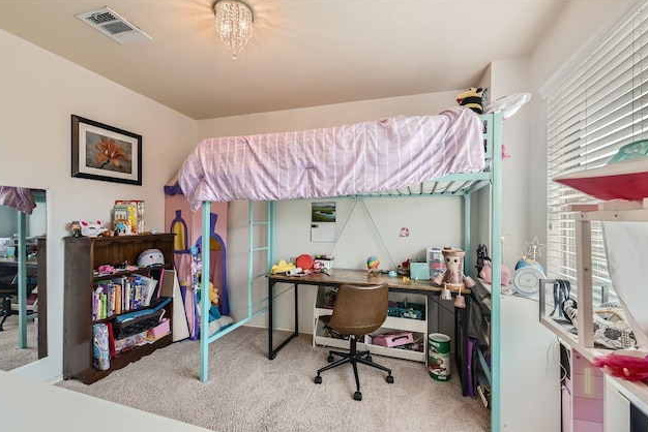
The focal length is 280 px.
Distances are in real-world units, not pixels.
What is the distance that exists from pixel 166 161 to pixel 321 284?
7.67 ft

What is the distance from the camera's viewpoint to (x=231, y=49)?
2.00 meters

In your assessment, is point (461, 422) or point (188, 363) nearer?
point (461, 422)

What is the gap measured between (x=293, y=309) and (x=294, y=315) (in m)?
0.07

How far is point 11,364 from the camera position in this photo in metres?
1.99

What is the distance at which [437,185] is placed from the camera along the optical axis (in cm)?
218

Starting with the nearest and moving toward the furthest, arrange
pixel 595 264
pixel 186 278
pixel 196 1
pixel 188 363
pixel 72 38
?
pixel 595 264, pixel 196 1, pixel 72 38, pixel 188 363, pixel 186 278

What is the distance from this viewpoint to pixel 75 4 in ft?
5.47

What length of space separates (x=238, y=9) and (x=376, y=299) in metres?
2.11

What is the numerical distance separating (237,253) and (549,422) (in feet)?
10.0

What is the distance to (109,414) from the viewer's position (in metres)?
0.59

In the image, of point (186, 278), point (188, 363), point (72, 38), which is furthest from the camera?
point (186, 278)

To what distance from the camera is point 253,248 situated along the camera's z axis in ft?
10.4

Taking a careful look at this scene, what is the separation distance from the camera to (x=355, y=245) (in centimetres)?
303

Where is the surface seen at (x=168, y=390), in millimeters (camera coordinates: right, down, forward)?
(-1191, 1334, 2089)

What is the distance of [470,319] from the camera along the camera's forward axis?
2.63m

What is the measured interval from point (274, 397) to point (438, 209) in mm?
2228

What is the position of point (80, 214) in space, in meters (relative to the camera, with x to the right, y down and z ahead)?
(-2.13, -0.01, 2.39)

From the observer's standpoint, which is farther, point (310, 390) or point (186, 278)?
point (186, 278)

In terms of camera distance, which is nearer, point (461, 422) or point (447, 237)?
point (461, 422)

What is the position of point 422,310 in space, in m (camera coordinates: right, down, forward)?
(0.95, 0.92, 2.66)

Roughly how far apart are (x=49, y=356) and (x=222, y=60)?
108 inches

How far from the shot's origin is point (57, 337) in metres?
2.23
